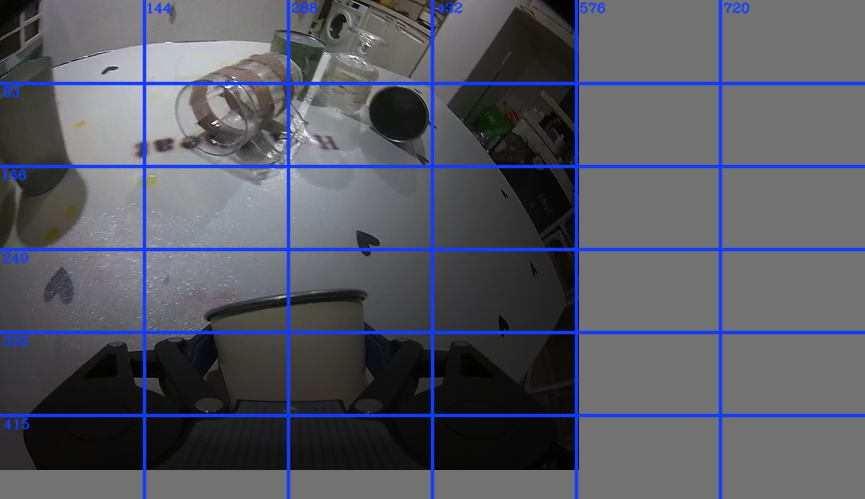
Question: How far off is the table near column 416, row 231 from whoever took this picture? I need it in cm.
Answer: 25.1 cm

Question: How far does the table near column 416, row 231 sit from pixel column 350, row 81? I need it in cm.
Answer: 21.0 cm

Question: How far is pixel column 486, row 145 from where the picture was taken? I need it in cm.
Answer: 119.0 cm

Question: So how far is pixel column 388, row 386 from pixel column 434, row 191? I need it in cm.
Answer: 30.6 cm

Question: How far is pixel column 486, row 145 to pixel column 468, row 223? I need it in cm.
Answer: 146.8 cm

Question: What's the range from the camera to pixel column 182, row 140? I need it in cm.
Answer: 22.2 cm

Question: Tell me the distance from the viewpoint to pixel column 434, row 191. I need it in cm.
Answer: 29.9 cm

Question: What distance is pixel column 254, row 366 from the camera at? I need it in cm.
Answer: 10.0 cm

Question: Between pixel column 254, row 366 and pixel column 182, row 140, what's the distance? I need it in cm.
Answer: 21.7 cm

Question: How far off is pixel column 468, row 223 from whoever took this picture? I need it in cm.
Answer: 29.4 cm

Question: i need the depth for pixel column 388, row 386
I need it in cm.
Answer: 6.9 cm

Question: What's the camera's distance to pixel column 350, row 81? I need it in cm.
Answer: 28.2 cm

